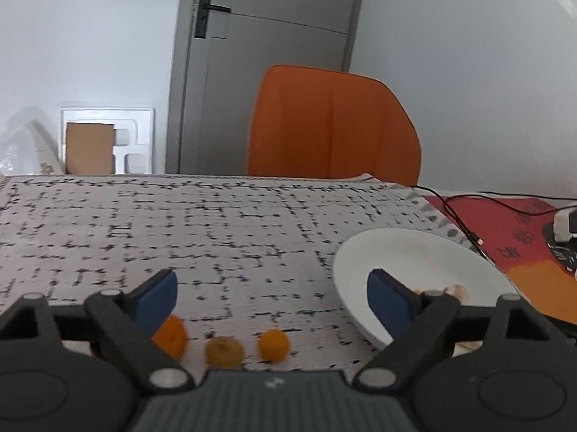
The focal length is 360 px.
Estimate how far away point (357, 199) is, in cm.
53.5
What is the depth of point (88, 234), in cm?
34.7
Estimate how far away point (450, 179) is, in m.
1.135
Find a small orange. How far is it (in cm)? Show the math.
Location: (273, 344)
Endpoints: (257, 345), (290, 345)
Apparent size = 290 - 257 = 33 px
True size: about 2.4 cm
Depth = focal length * true size / apparent size = 360 * 2.4 / 33 = 26.2 cm
